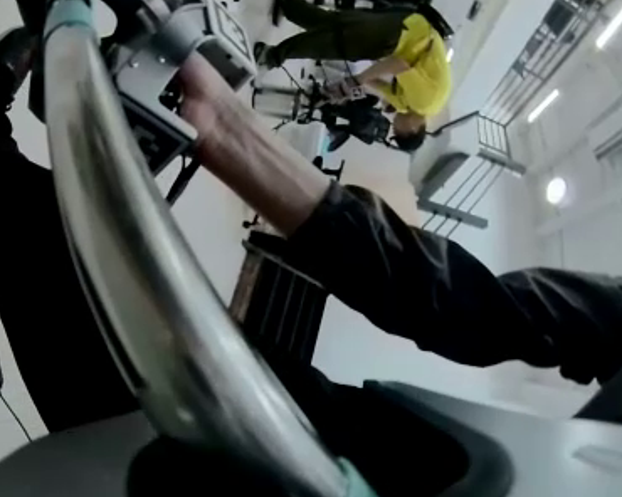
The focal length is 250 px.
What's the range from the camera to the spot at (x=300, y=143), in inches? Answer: About 90.9 in.
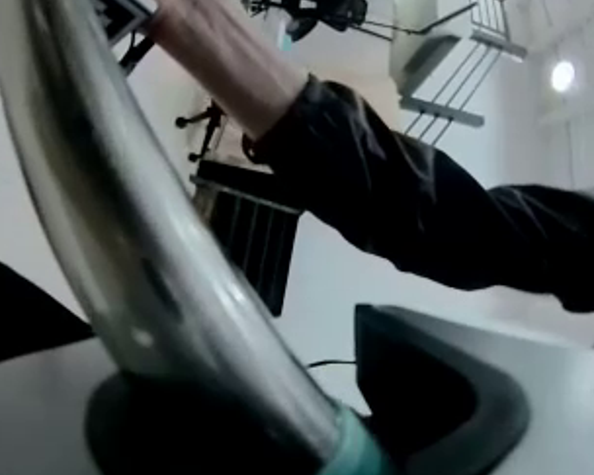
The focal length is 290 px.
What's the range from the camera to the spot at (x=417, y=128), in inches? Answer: About 136.2 in.
